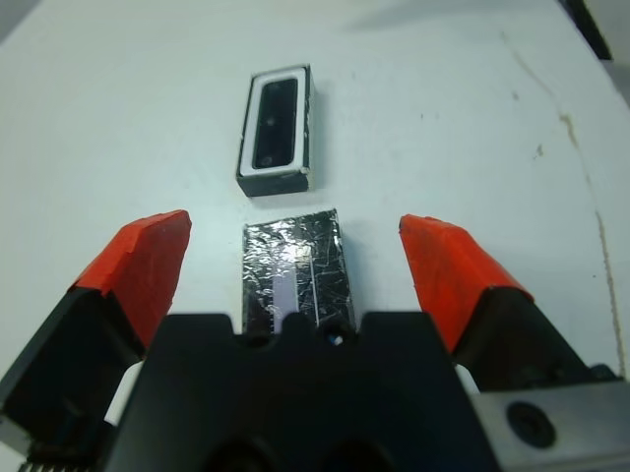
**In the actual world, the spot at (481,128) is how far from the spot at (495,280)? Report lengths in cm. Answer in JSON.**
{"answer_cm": 16.1}

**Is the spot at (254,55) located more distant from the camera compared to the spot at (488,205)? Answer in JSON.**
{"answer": true}

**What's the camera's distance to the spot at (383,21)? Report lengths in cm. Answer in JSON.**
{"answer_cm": 26.3}

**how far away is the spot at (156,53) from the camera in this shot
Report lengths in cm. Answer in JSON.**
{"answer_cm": 32.1}

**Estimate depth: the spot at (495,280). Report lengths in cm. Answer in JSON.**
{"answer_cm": 7.3}

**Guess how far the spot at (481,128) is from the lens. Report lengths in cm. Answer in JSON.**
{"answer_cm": 19.1}

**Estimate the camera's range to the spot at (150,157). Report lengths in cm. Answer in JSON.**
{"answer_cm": 24.9}

